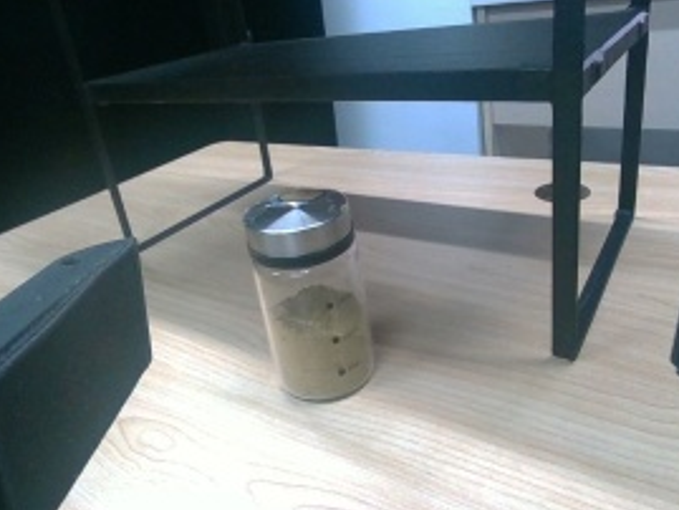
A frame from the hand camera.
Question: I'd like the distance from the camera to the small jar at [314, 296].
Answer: 362 millimeters

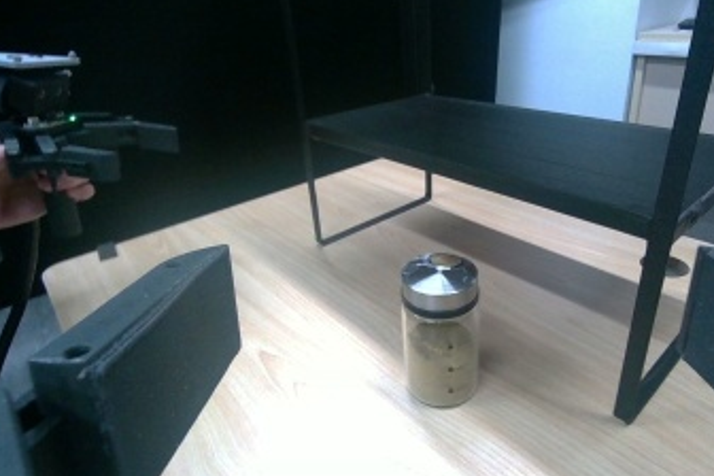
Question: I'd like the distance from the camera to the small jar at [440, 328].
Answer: 407 millimeters

